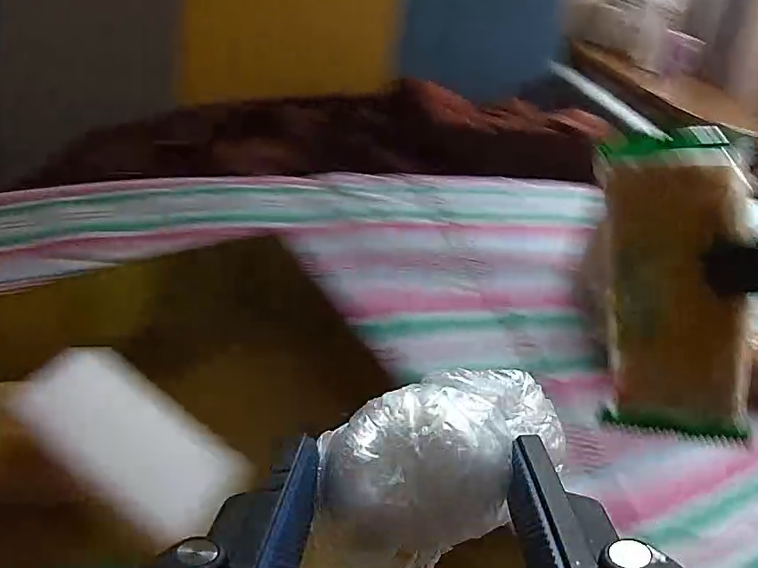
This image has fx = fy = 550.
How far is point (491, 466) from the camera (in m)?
0.112
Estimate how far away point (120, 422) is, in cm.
21.4
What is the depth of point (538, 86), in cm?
105.1
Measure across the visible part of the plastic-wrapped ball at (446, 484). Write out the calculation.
Real size ~ 3.8 cm
Edges: (382, 395), (483, 535)
Size in the image = sqrt((483 - 382)**2 + (535 - 395)**2) = 173 px
